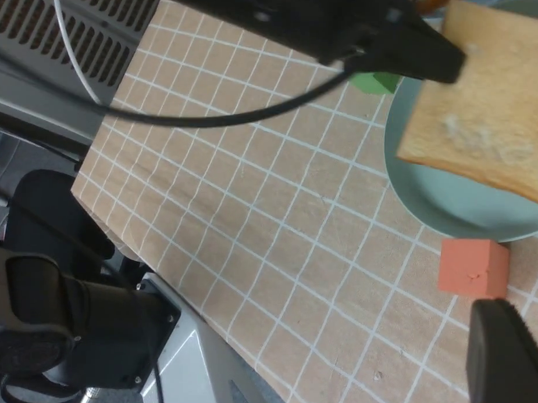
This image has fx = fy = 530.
(1) check: width of the red-orange cube at pixel 474,263 < 71 millimeters? Yes or no?
Solution: Yes
(2) Estimate how far from the lens the red-orange cube at pixel 474,263 is. Answer in mm. Digits only.
Solution: 351
